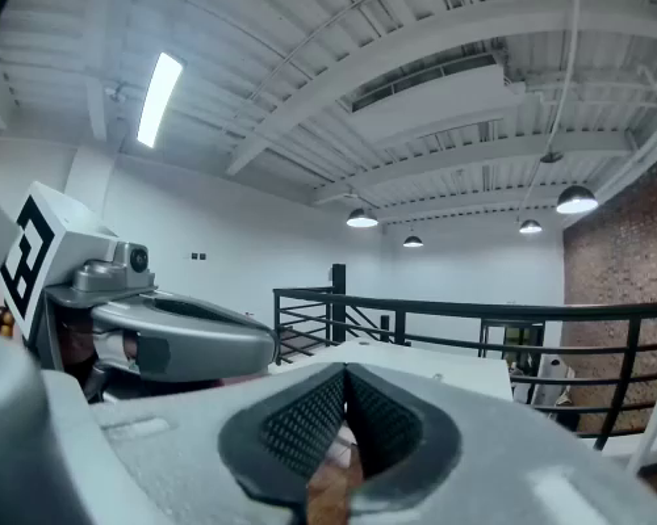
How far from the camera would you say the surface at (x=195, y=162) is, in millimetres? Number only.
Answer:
2689
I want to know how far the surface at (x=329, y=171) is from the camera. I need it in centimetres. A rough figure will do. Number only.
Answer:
363
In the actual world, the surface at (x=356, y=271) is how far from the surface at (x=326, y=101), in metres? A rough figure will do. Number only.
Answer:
4.46
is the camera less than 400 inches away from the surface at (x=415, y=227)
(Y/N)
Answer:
Y.
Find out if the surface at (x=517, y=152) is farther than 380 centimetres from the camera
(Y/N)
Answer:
N.
